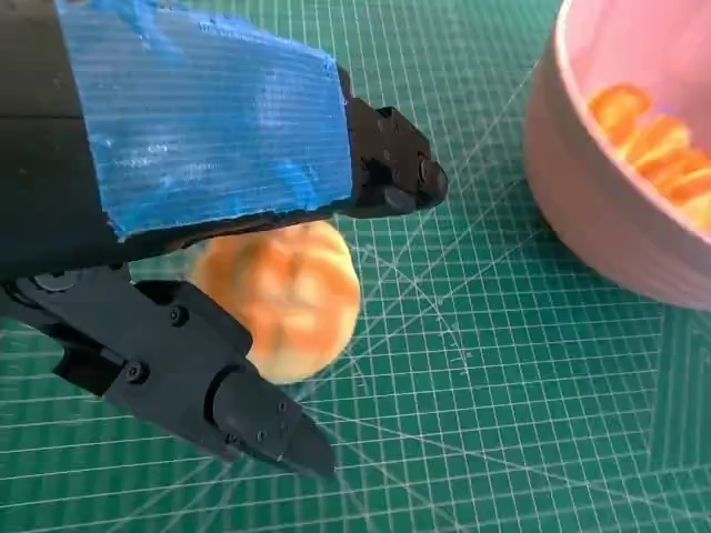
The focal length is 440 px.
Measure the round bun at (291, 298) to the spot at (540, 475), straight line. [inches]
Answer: About 5.9 in.
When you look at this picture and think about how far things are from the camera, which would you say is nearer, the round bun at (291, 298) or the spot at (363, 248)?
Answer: The round bun at (291, 298).
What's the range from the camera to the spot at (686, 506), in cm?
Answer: About 20.4 cm.
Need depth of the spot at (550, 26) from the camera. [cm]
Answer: About 34.3 cm.
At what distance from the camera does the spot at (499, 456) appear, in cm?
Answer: About 20.0 cm.
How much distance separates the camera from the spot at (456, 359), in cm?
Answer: About 21.7 cm.
